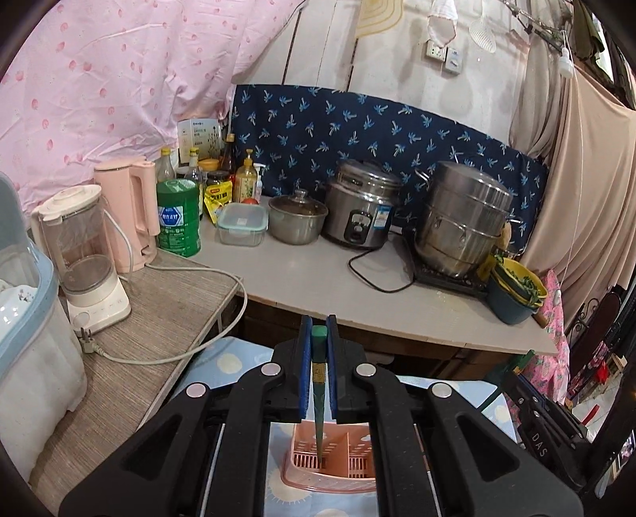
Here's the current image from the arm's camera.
Suppose the planner mirrors the frame horizontally. Which side, left or right, holds the green canister?
[1] right
[2] left
[1] right
Starting from the middle of the photo, should the arm slide left or right to avoid the green canister?
[1] right
[2] left
[1] right
To hold on to the steel steamer pot @ <465, 221> for as long as possible while panning, which way should the camera go, right or left?
[1] right
[2] left
[1] right
